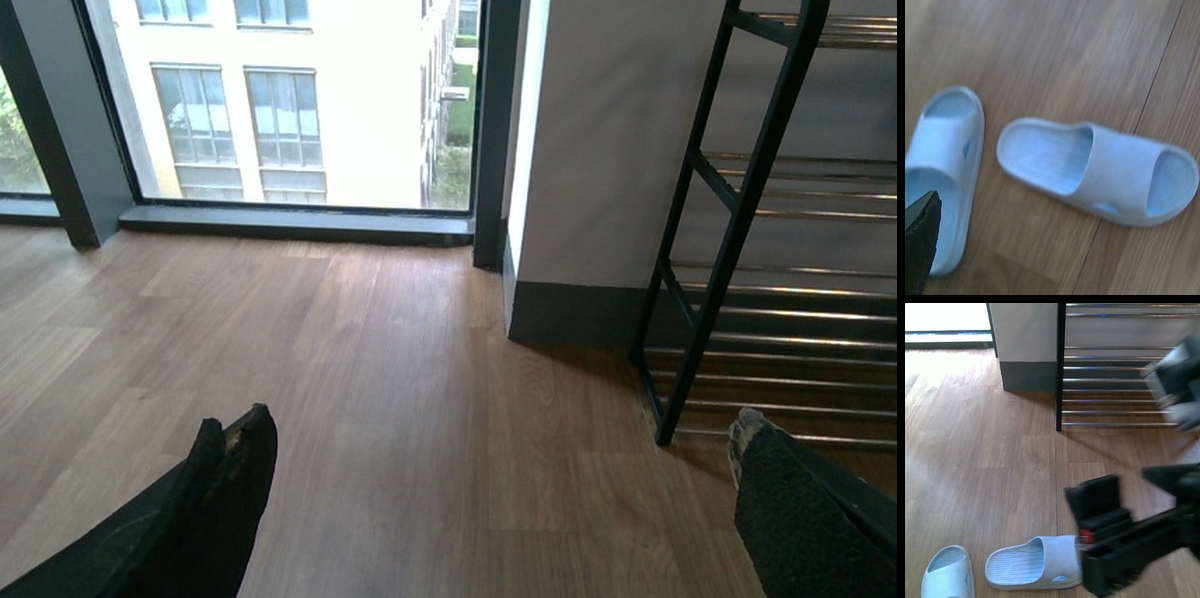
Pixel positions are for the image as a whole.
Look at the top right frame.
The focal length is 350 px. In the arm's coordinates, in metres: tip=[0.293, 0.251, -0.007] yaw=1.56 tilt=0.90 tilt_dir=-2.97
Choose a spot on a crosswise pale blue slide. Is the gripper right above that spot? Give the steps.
Crosswise pale blue slide: at (1096, 173)
Where the gripper would land: (1127, 244)
Error right in the image ≈ -0.028 m
Error up in the image ≈ 0.075 m
Image right, in the arm's axes = (cos(yaw), sin(yaw)) = (cos(1.56), sin(1.56)) = (0.011, 1.000)
Image up, in the arm's axes = (-sin(yaw), cos(yaw)) = (-1.000, 0.011)
Move = error right × image right + error up × image up = -0.028 × (0.011, 1.000) + 0.075 × (-1.000, 0.011) = (-0.075, -0.027) m
Target = tip + move = (0.293, 0.251) + (-0.075, -0.027) = (0.218, 0.224) m
Distance to move = √((-0.075)² + (-0.027)²) = 0.080 m
Lined up (within 0.02 m)? 0.080 ≥ 0.02, so no
